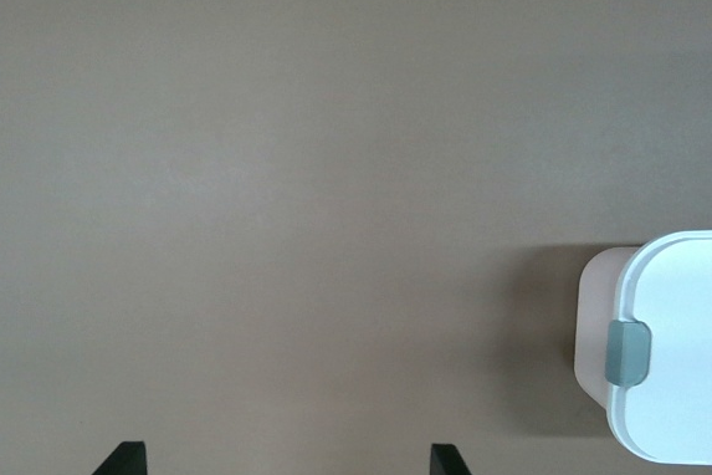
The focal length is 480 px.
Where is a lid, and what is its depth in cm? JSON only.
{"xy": [657, 372], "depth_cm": 47.2}
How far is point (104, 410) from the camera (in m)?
0.675
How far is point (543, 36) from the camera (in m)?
0.584
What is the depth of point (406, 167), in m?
0.612
